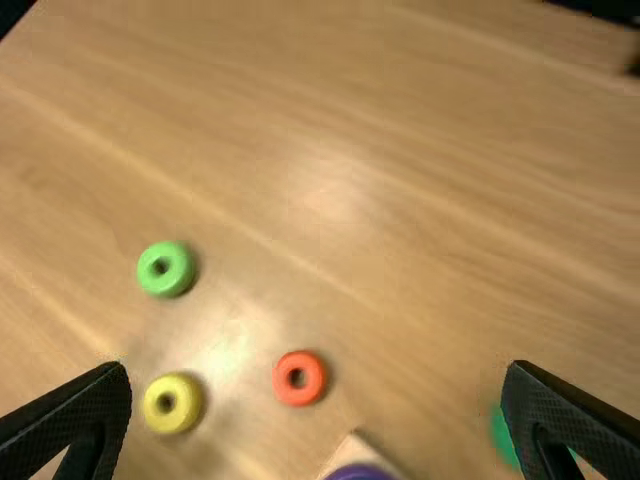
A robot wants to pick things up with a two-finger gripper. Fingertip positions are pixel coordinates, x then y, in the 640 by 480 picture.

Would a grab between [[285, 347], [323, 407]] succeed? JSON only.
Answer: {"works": true}

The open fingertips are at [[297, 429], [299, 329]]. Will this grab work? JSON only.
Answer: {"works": true}

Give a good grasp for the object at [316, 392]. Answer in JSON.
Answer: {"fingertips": [[289, 339], [315, 416]]}

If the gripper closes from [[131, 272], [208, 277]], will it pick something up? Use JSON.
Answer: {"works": true}

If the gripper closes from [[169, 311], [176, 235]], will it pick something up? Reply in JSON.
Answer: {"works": true}

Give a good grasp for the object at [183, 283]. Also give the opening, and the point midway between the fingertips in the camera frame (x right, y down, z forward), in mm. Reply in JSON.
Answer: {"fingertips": [[154, 307], [185, 235]], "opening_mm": 72, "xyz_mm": [-133, 27, 361]}

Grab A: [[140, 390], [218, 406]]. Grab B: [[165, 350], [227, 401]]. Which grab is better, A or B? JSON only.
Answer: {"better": "A", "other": "slips"}

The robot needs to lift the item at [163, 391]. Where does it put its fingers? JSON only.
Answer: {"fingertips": [[172, 360], [184, 443]]}

